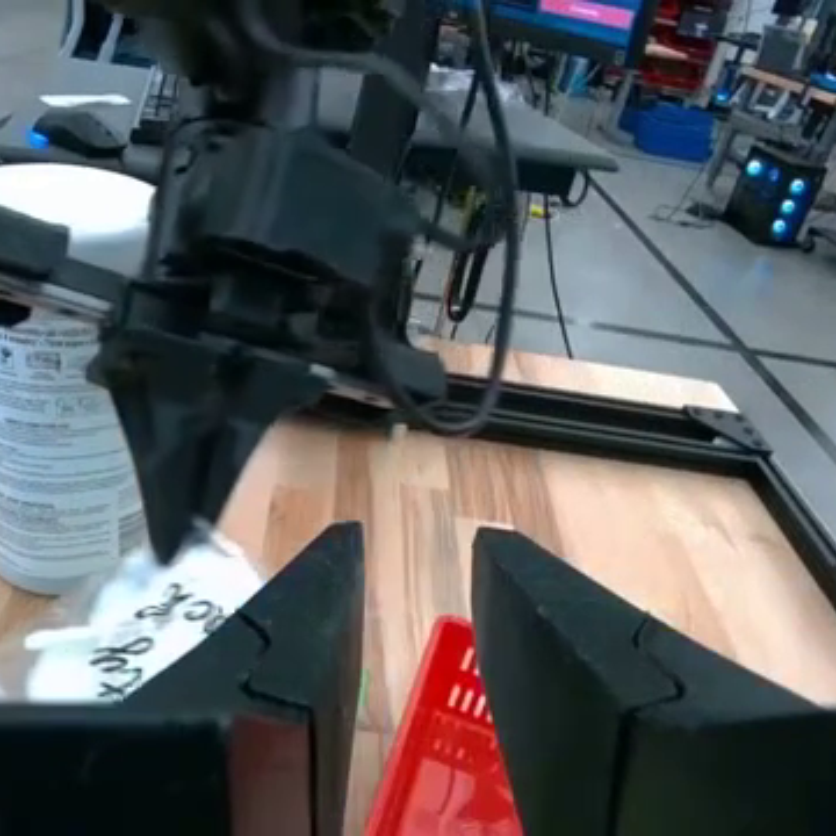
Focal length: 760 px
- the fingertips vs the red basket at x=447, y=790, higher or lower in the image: higher
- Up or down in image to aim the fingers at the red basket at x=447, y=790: down
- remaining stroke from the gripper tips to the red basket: 0.183 meters
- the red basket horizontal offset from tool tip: right 0.038 meters
